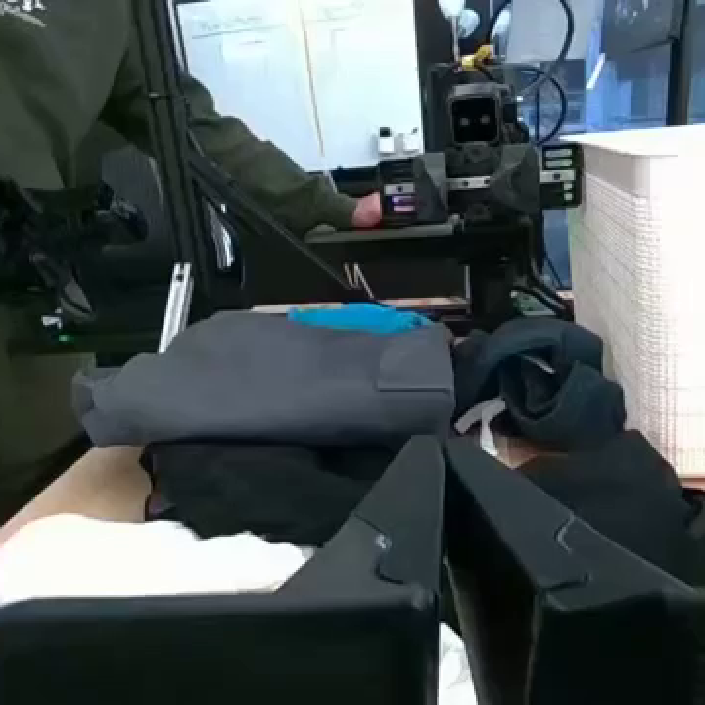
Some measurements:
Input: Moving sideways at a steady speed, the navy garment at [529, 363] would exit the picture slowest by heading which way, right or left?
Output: left
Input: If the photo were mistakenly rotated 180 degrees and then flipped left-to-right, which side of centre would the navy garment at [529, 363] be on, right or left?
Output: right
